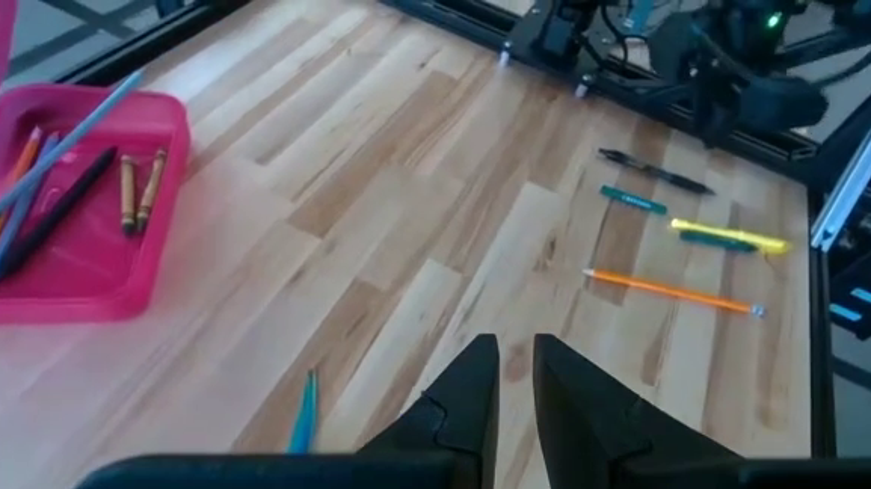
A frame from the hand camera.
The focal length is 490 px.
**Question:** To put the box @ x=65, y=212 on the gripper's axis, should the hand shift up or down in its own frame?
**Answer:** Shift down.

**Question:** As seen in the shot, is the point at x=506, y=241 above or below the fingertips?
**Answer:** In the shot, the point at x=506, y=241 is above the fingertips.

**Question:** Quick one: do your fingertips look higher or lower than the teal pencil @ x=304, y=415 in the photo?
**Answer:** The fingertips are higher in the photo.

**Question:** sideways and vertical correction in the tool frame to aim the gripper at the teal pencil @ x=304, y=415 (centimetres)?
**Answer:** Go 13.0 cm left and 15.2 cm down.

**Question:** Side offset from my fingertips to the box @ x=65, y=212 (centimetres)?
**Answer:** Best guess: 33.8 cm left.

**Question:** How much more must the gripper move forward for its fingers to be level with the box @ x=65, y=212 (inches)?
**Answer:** Roughly 11.1 in ahead of the tips.

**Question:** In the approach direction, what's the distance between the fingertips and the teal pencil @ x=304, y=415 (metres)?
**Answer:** It's 0.189 m.

